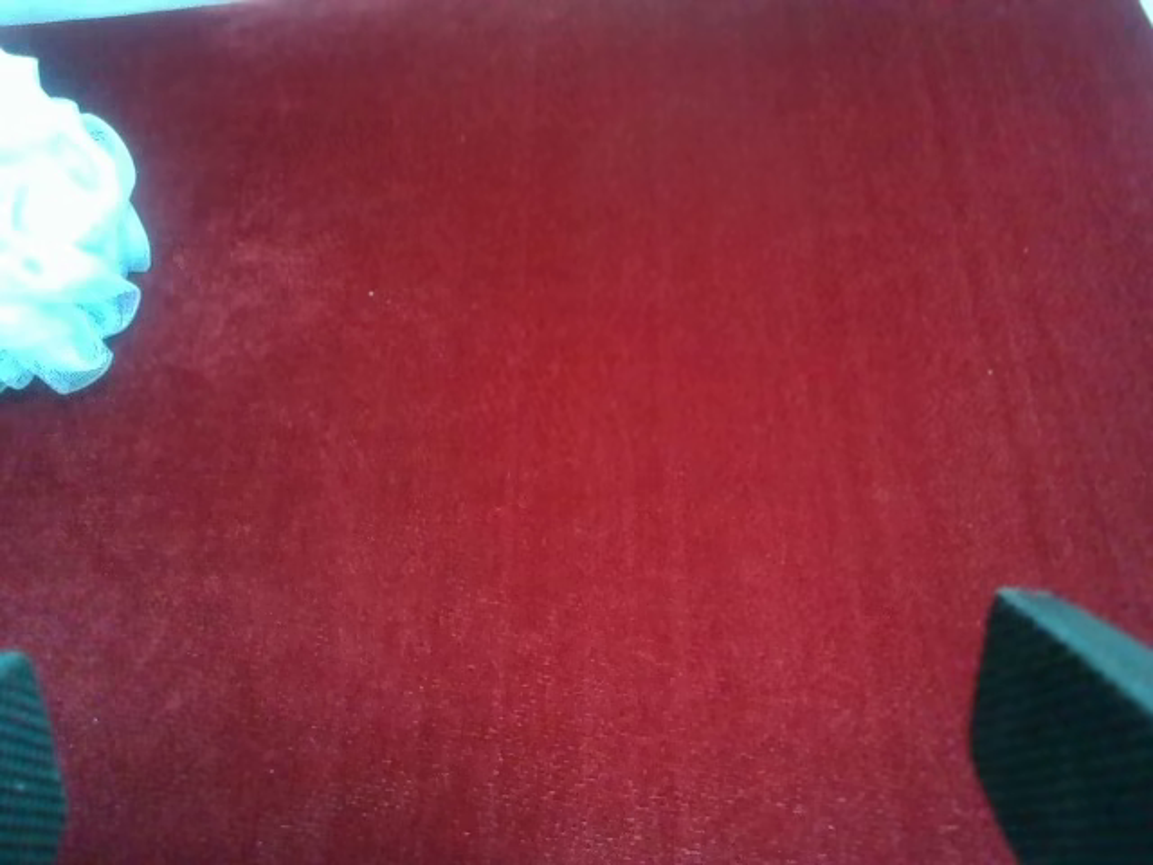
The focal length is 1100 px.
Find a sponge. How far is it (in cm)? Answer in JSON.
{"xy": [56, 251], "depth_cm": 41.3}
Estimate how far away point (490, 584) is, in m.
0.396
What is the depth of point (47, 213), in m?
0.416
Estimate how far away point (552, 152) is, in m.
0.516
